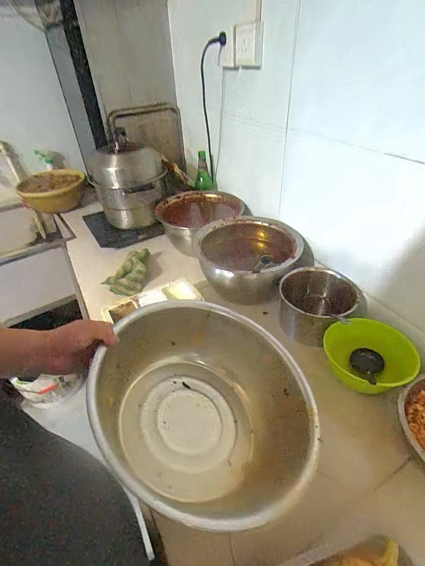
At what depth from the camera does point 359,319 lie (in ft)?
2.23

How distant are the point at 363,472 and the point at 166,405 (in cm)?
37.2

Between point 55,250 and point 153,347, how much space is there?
823 millimetres

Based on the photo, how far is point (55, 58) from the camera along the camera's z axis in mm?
1232

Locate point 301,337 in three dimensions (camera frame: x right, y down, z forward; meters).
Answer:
(0.221, 0.137, 0.750)

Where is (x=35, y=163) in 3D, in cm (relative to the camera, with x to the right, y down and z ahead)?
(-87.8, -59.2, 148.7)

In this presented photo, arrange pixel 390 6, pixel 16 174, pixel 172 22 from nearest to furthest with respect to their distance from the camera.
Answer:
pixel 390 6, pixel 172 22, pixel 16 174

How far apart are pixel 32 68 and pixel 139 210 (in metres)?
0.82

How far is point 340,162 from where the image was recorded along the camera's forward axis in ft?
2.69

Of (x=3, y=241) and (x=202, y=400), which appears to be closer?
(x=202, y=400)

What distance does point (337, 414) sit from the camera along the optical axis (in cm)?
61.8

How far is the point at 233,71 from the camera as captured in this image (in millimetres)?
855

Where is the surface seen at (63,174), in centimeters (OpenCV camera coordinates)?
(-74.1, -53.9, 149.5)

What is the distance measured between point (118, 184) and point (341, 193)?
28.12 inches

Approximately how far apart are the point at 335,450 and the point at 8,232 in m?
1.75

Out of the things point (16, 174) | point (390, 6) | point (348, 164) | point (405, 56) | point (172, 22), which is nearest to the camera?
point (390, 6)

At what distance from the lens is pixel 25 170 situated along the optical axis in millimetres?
1490

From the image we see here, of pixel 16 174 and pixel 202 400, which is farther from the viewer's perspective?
pixel 16 174

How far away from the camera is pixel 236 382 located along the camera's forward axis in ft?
1.99

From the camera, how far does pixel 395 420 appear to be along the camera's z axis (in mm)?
555

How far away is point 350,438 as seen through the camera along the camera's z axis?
58.0 centimetres

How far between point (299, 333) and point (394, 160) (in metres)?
0.42

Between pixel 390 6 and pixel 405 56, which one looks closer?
pixel 390 6
